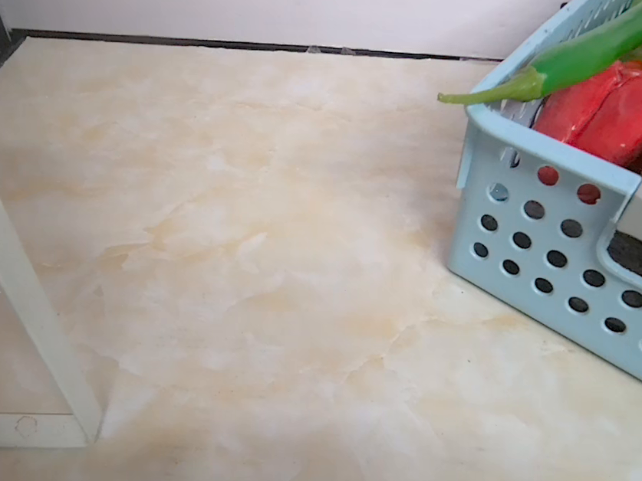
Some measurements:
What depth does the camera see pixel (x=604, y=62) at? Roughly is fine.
9 inches, roughly.

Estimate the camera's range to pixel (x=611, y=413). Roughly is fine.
It's roughly 8 inches from the lens.

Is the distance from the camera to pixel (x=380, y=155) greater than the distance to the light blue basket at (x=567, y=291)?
Yes

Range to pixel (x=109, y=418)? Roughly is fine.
It's roughly 7 inches from the lens.

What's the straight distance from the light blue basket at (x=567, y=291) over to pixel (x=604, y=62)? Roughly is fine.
That's roughly 4 inches.

